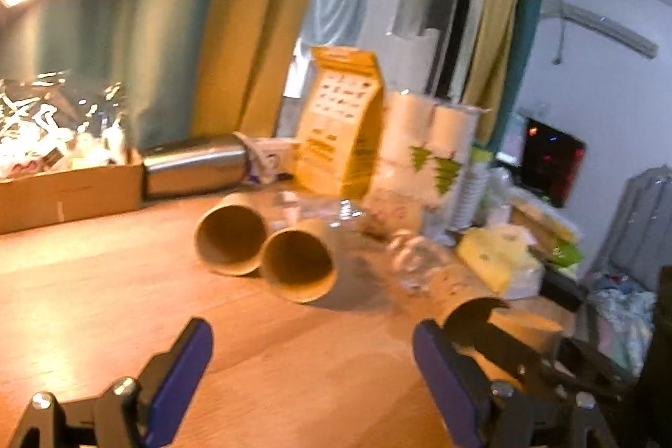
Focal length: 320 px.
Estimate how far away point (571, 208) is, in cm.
160.5
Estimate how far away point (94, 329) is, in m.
0.195
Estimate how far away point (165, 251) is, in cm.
31.0
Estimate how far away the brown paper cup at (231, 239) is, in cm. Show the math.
Actual span: about 7.4 cm
Edges: (202, 263), (261, 216)
Span in the image = sqrt((261 - 202)^2 + (263 - 216)^2) = 75 px
Distance from the camera = focal length * actual span / span in the image = 320 * 7.4 / 75 = 31.6 cm
